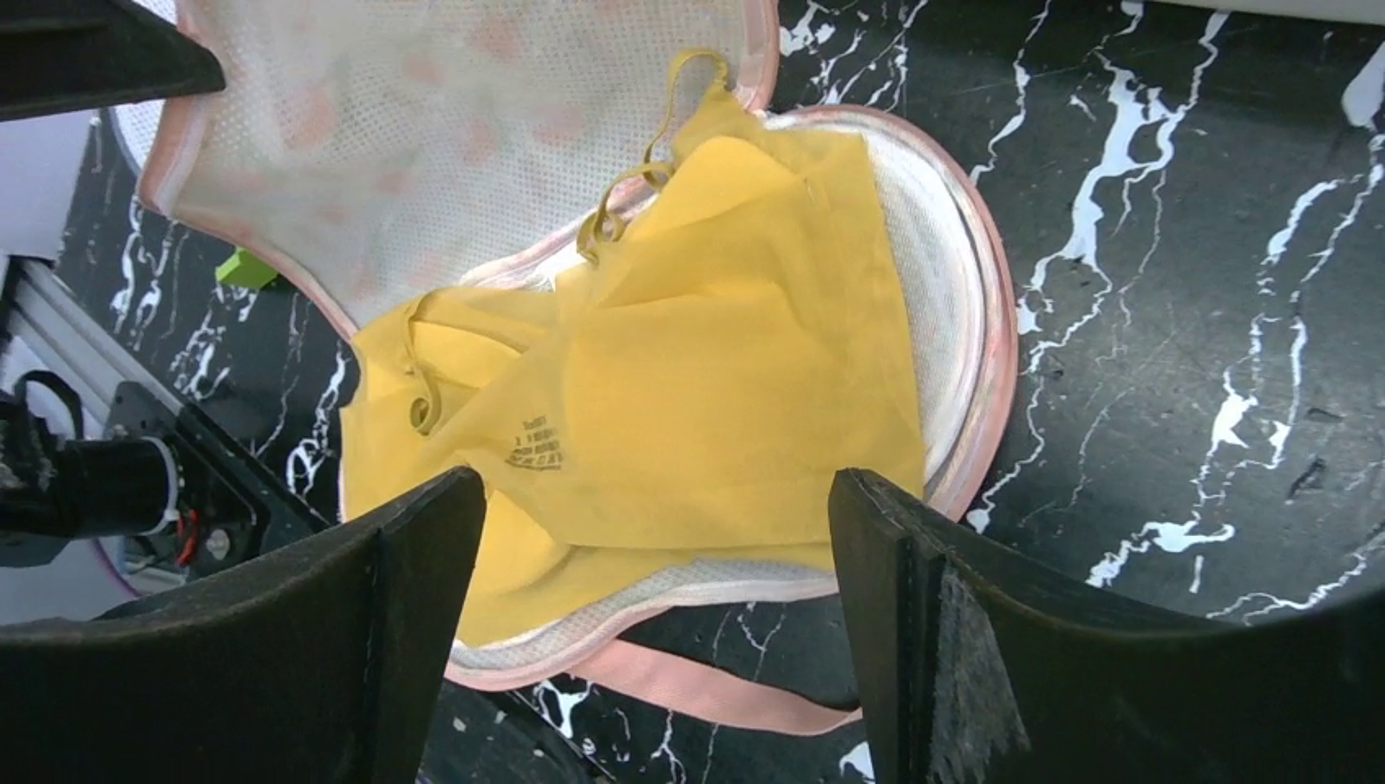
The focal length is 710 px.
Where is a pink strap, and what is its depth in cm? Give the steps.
Location: (647, 673)
Edges: (589, 658), (830, 729)
Apparent span = sqrt((830 - 589)**2 + (729 - 658)**2) = 251 px
Actual span ~ 10.5 cm
Distance = focal length * actual span / apparent span = 710 * 10.5 / 251 = 29.7 cm
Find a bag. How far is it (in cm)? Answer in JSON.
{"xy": [382, 154], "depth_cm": 31.3}
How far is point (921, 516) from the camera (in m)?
0.109
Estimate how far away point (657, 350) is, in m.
0.261
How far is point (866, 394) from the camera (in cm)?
23.3
